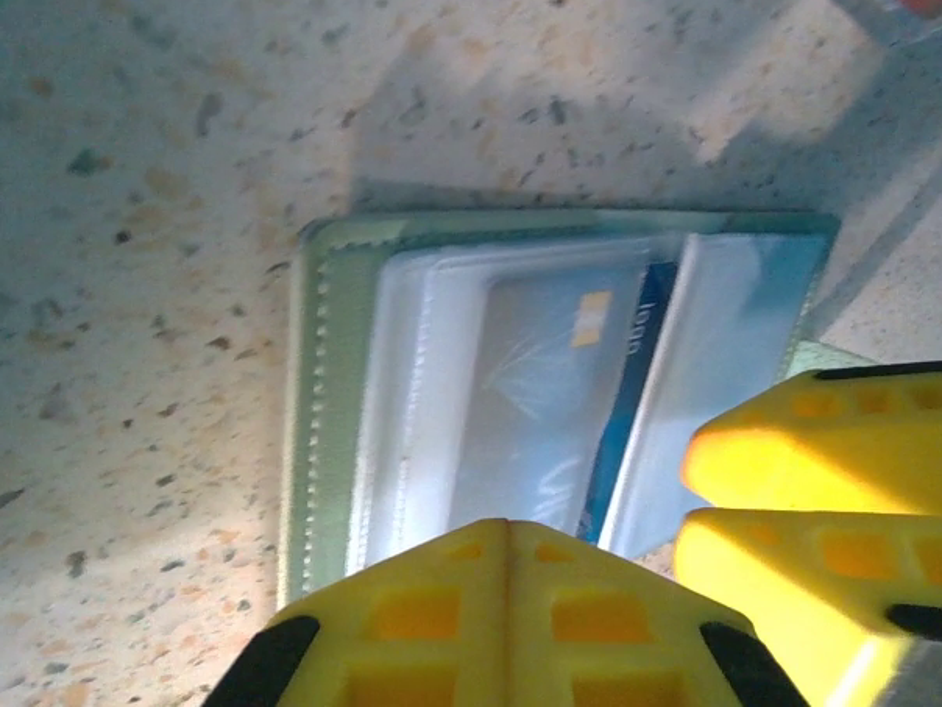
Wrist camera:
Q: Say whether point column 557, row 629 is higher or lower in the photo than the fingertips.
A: Point column 557, row 629 is lower in the photo.
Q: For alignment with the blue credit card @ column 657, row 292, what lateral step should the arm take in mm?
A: That's 31 mm to the right.
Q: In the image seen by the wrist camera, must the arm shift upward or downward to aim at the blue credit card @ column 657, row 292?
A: In the picture, up.
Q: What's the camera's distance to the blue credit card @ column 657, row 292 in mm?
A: I'd estimate 126 mm.
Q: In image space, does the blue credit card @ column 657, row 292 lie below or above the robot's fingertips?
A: In the image, the blue credit card @ column 657, row 292 is above the robot's fingertips.
